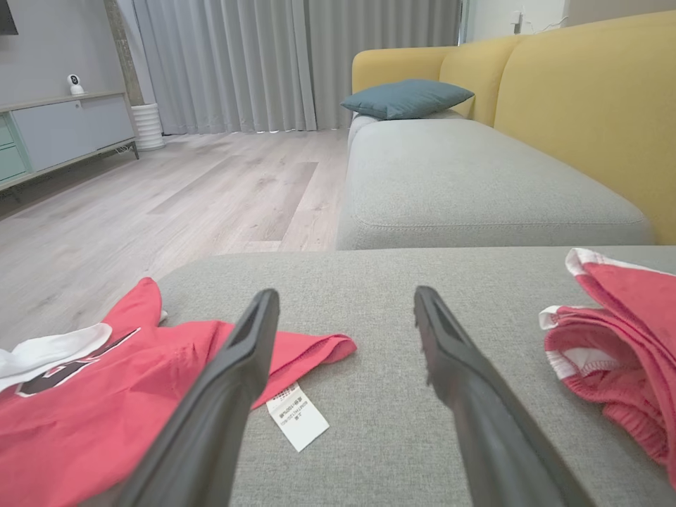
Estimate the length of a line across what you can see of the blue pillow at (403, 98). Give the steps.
Real span ≈ 65.2 cm
Endpoints: (341, 102), (473, 95)
Span in pixels = √((473 − 341)² + (102 − 95)²) = 132 px
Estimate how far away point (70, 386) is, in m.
0.211
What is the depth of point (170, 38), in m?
3.217
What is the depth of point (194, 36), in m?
3.205
